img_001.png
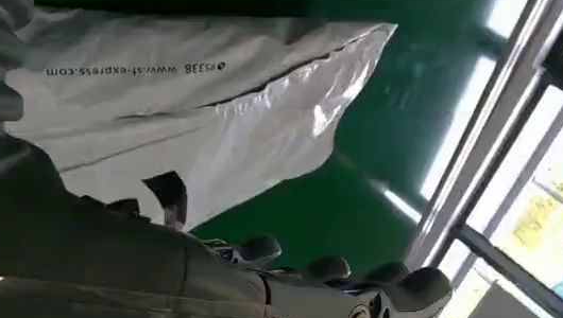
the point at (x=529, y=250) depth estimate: 301 cm
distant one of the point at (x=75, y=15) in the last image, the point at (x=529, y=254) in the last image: The point at (x=529, y=254) in the last image
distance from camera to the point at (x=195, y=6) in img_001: 22 cm
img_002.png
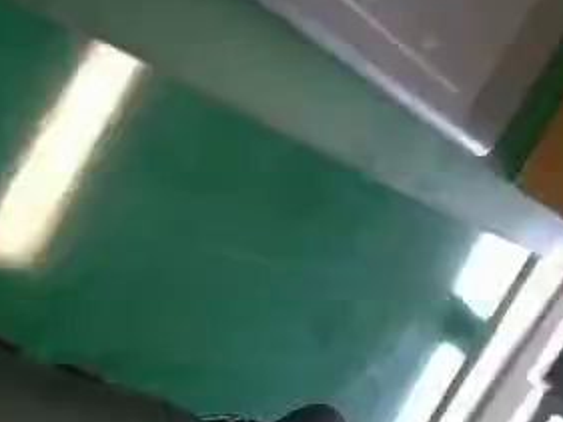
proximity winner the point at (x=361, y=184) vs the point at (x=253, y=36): The point at (x=253, y=36)
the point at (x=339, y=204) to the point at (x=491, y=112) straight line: 9 cm
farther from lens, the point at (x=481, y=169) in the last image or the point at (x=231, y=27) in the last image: The point at (x=481, y=169) in the last image
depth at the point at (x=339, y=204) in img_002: 44 cm
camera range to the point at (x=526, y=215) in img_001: 301 cm
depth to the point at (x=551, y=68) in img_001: 275 cm
